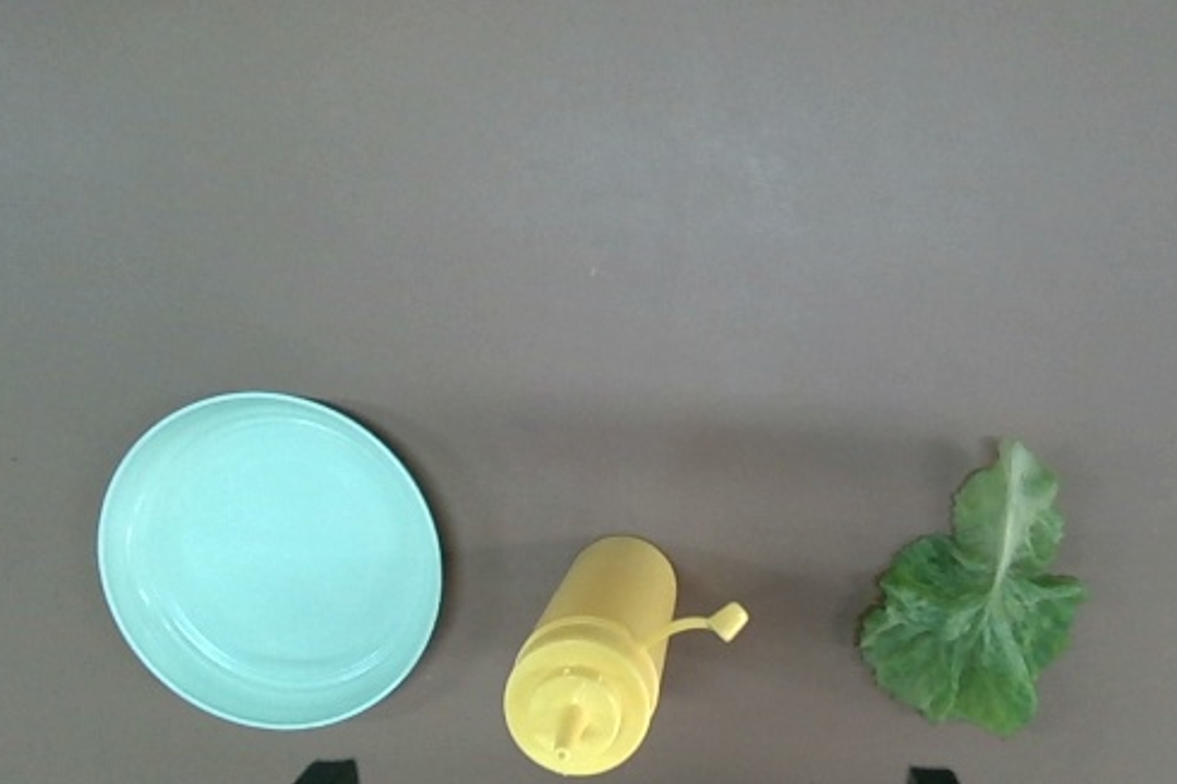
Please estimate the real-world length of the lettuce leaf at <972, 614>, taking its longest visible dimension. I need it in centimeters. ~16.0 centimetres.
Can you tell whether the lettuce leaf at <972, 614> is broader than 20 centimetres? No.
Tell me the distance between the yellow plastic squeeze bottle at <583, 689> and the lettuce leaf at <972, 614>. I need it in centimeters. ~25.2 centimetres.
